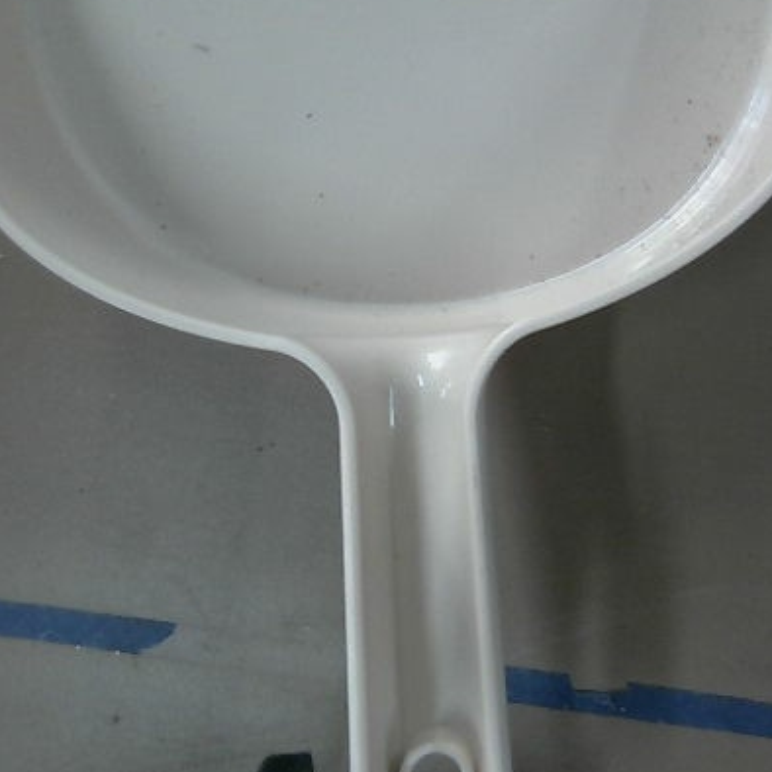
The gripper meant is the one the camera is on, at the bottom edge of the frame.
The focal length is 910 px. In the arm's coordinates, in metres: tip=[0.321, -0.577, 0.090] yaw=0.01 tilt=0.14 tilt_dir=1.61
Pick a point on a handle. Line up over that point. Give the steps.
Handle: pixel (428, 735)
Where the gripper would land: (563, 659)
Error right in the image ≈ -0.030 m
Error up in the image ≈ 0.001 m
Image right, in the arm's axes = (cos(yaw), sin(yaw)) = (cos(0.01), sin(0.01)) = (1.000, 0.010)
Image up, in the arm's axes = (-sin(yaw), cos(yaw)) = (-0.010, 1.000)
Move = error right * image right + error up * image up = -0.030 * (1.000, 0.010) + 0.001 * (-0.010, 1.000) = (-0.030, 0.001) m
New position = tip + move = (0.321, -0.577) + (-0.030, 0.001) = (0.291, -0.576) m
Distance to move = sqrt((-0.030)^2 + 0.001^2) = 0.030 m
Lined up to begin with (within 0.02 m)? 0.030 >= 0.02, so no
